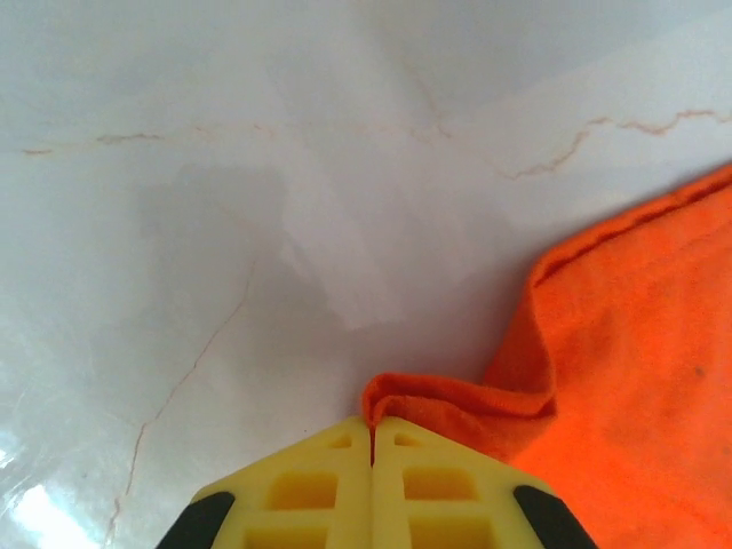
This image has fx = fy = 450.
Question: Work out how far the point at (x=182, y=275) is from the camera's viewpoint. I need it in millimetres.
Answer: 96 mm

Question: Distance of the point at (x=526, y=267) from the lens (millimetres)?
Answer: 124 mm

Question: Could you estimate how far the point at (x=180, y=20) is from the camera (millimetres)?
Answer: 90 mm

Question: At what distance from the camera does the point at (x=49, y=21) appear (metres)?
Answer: 0.083 m

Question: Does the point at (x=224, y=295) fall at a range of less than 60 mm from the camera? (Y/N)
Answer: N

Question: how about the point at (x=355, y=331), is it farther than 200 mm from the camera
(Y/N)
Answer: N

